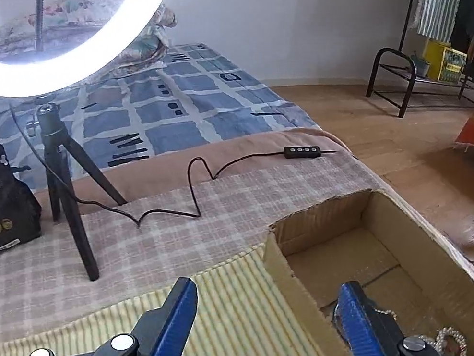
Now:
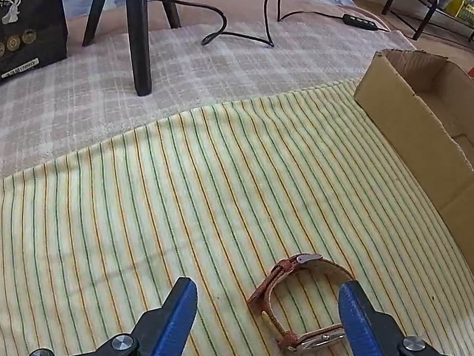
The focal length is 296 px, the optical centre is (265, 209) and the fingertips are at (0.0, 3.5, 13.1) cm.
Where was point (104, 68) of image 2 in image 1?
[64, 254]
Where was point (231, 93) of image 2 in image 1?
[151, 281]
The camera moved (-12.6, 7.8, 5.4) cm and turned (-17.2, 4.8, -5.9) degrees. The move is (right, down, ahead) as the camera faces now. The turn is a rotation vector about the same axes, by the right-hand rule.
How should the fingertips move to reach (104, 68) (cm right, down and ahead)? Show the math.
Same point in image 1: (64, 254)
Lens distortion: too large to triangulate
Estimated depth ≈ 24.0 cm
Right of the camera ≈ -16.2 cm
Down from the camera ≈ -14.1 cm
Offset = (right, down, depth) − fingertips = (-16.2, -14.1, 24.0) − (0.0, 3.5, 13.1) = (-16.2, -17.6, 10.9) cm
Is that point where the fingertips would close? no
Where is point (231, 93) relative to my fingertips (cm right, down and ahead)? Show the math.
Same point in image 1: (151, 281)
Lens distortion: too large to triangulate
Estimated depth ≈ 25.2 cm
Right of the camera ≈ -3.1 cm
Down from the camera ≈ -10.5 cm
Offset = (right, down, depth) − fingertips = (-3.1, -10.5, 25.2) − (0.0, 3.5, 13.1) = (-3.1, -14.0, 12.1) cm
Is that point where the fingertips would close? no
